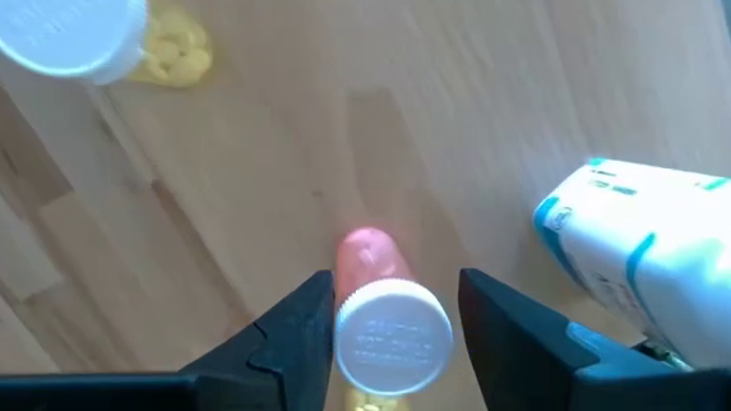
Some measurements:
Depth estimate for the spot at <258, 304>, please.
307 millimetres

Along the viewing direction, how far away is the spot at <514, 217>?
318 millimetres

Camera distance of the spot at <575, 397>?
58 millimetres

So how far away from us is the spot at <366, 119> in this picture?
287 millimetres

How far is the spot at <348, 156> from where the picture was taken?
291 millimetres

